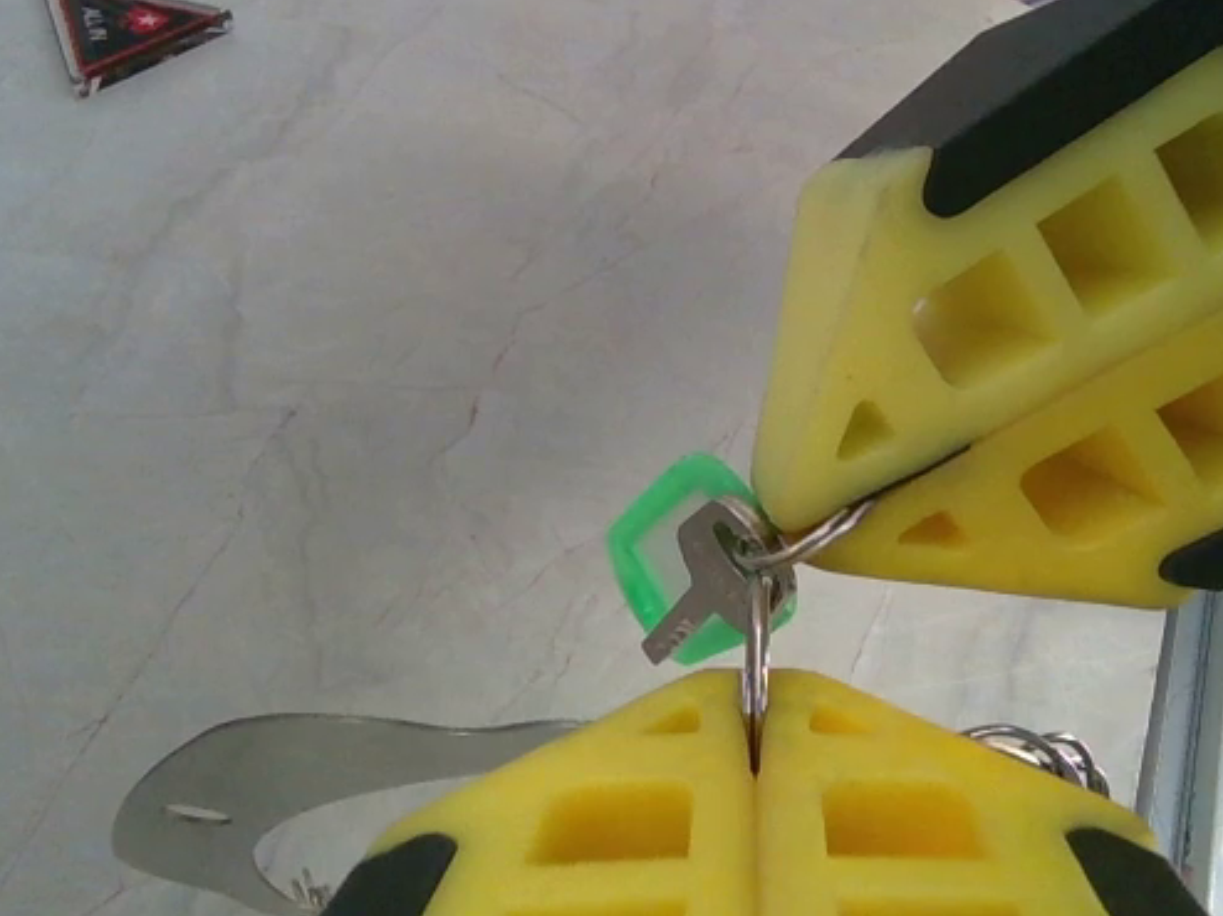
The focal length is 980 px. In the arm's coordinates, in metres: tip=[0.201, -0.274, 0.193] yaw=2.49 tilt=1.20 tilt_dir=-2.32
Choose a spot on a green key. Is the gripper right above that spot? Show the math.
Green key: pixel (674, 548)
Going straight down, the gripper lands: below the image
Gap right in the image ≈ -0.009 m
Gap up in the image ≈ 0.020 m
Image right, in the arm's axes = (cos(yaw), sin(yaw)) = (cos(2.49), sin(2.49)) = (-0.795, 0.606)
Image up, in the arm's axes = (-sin(yaw), cos(yaw)) = (-0.606, -0.795)
Move = gap right · image right + gap up · image up = -0.009 · (-0.795, 0.606) + 0.020 · (-0.606, -0.795) = (-0.005, -0.021) m
Target = tip + move = (0.201, -0.274) + (-0.005, -0.021) = (0.196, -0.295) m
Distance to move = √((-0.005)² + (-0.021)²) = 0.022 m
Lined up (within 0.02 m)? 0.022 ≥ 0.02, so no
